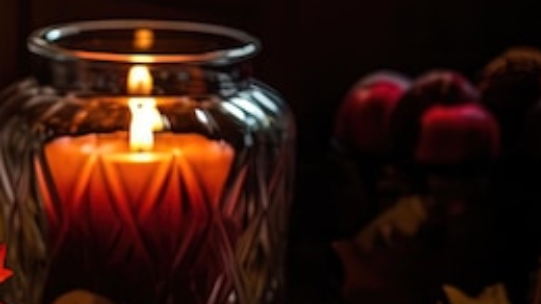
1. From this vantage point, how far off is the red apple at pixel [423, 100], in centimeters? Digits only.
124.4
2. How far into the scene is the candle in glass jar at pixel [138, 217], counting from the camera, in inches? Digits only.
45.7
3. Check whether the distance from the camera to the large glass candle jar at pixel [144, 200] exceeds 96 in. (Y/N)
N
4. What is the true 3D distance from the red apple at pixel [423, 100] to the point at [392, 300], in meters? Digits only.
0.087
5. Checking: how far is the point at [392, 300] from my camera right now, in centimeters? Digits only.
125.5
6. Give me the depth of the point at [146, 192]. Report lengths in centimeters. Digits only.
115.6
